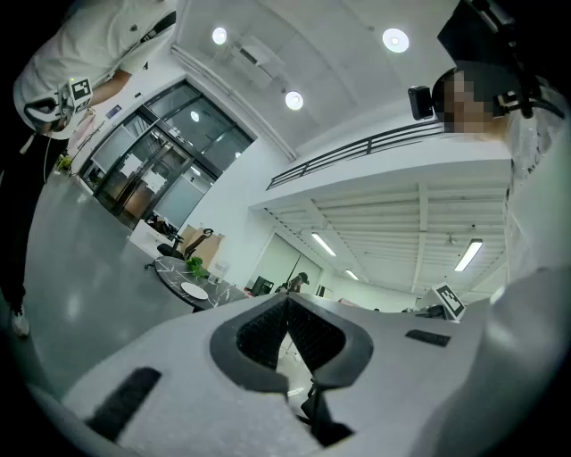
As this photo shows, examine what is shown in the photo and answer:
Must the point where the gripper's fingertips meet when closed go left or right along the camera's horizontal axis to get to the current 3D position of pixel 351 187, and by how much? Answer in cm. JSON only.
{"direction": "right", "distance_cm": 89.4}

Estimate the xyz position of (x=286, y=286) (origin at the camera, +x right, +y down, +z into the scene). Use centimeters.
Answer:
(1.0, 115.8, 252.4)

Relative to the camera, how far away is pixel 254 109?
3501 millimetres

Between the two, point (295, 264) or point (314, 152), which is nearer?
point (314, 152)

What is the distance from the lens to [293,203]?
134.41 inches

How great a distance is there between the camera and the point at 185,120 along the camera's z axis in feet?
9.770

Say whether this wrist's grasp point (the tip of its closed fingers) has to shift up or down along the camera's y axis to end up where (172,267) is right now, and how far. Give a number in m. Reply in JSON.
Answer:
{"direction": "down", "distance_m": 0.212}

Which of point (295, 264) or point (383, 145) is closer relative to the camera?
point (383, 145)

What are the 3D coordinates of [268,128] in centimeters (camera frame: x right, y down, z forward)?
(-61.9, -334.9, 396.5)

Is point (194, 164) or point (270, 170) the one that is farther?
point (270, 170)

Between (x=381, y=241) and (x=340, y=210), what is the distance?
4.399ft

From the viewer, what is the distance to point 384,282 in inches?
186.46

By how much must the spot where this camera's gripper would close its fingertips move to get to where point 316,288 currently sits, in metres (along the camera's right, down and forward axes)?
(1.446, 2.937, 6.025)

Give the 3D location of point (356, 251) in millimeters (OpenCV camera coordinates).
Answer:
(2124, 727, 3786)

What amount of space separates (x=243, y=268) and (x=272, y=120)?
16.861ft

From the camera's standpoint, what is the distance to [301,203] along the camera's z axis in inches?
108.12

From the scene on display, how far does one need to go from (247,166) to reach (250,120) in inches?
70.81

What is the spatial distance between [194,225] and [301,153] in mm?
4323

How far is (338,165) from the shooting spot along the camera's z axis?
1.973 meters

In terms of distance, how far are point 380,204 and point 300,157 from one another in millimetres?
3579

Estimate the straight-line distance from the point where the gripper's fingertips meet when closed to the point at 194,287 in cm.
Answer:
82.0

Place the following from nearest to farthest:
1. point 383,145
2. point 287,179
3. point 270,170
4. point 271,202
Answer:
point 383,145 → point 271,202 → point 287,179 → point 270,170

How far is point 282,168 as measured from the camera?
4.838 metres

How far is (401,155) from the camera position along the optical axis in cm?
121.0

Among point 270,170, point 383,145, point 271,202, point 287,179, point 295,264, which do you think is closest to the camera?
point 383,145

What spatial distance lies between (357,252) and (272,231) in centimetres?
281.2

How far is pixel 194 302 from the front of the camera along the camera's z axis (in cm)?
51.3
